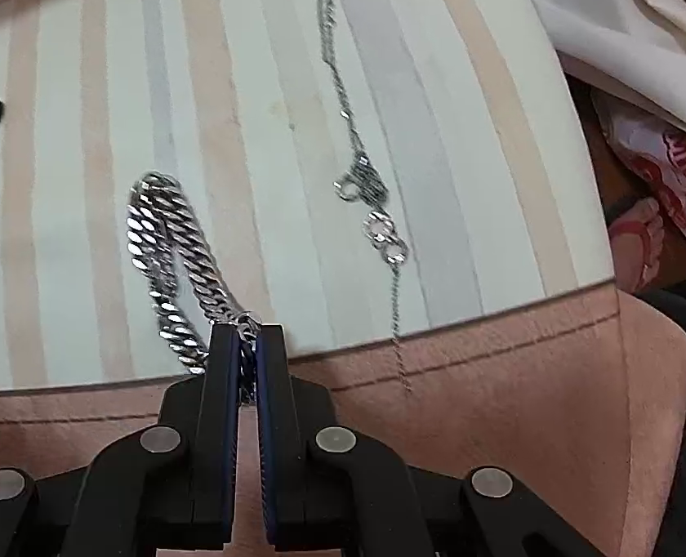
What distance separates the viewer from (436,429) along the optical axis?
0.482 feet

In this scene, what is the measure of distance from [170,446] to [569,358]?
0.406 ft

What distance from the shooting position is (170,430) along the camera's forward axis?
80 millimetres

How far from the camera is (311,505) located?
0.073 metres

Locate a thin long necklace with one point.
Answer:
(336,82)

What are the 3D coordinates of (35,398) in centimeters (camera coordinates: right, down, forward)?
(-10.3, 4.5, 14.8)

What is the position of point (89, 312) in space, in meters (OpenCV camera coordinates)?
(-0.083, 0.013, 0.152)

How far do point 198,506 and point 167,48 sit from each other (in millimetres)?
160

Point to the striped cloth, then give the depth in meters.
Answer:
(103, 65), 0.164 meters

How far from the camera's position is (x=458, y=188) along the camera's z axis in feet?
0.513

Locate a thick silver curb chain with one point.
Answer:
(168,245)

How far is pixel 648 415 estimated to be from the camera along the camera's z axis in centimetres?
15.2

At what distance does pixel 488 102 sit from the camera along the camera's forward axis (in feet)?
0.525

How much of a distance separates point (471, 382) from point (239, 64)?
13.1 centimetres

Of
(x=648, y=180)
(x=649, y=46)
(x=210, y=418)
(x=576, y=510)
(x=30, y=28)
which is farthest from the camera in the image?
(x=648, y=180)

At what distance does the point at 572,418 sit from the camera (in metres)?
0.146

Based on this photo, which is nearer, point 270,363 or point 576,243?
point 270,363

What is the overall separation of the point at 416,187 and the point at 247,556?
12.8cm

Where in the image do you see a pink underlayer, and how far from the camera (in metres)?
(495, 392), 0.148 metres

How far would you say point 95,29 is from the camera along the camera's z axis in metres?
0.167

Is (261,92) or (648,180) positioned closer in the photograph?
(261,92)
